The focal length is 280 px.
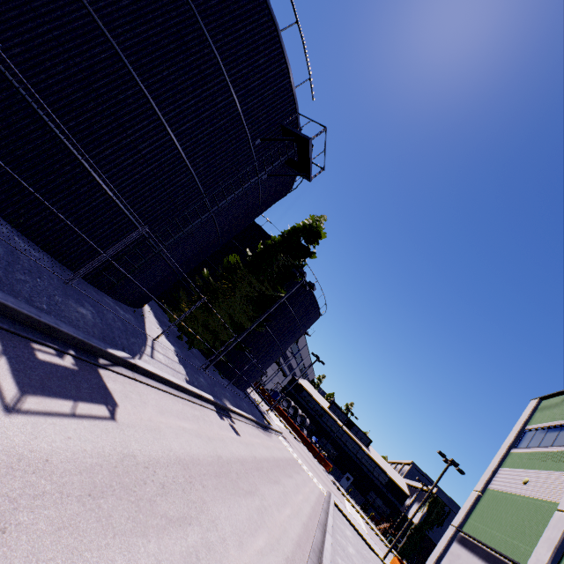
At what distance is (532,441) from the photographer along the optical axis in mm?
16656

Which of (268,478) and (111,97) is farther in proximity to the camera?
(268,478)

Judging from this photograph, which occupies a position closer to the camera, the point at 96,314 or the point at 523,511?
the point at 96,314

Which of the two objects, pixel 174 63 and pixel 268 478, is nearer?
pixel 174 63

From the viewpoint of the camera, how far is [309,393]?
2458 inches

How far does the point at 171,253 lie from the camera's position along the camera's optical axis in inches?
543

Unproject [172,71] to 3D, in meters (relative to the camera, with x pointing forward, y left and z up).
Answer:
(9.98, 3.88, 7.44)

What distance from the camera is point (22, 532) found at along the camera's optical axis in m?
2.89

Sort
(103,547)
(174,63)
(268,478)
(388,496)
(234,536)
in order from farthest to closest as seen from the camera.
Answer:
(388,496) → (268,478) → (174,63) → (234,536) → (103,547)

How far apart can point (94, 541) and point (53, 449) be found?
4.41 ft

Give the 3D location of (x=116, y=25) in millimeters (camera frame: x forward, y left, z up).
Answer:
(8938, 5237, 8114)

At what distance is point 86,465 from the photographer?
4.30m

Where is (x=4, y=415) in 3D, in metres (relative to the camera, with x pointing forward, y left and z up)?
(3.75, 3.69, -1.78)

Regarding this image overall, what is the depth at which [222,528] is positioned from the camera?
246 inches

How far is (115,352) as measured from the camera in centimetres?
775

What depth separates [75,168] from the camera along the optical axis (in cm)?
936

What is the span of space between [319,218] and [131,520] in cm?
2522

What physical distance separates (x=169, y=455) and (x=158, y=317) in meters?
14.7

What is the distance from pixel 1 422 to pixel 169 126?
33.7 ft

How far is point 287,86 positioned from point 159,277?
11.0 metres

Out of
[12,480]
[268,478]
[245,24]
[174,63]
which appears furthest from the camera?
[268,478]

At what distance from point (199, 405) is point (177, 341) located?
26.4 ft

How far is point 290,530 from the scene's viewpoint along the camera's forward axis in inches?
394
